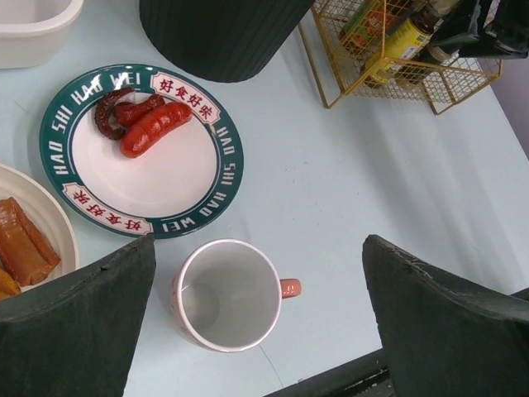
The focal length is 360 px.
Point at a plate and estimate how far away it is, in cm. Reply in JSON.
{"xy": [160, 193], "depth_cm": 37.1}
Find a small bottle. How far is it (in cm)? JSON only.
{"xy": [409, 39], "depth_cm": 45.5}
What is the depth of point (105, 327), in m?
0.10
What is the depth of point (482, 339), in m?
0.07
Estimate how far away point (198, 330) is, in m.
0.33
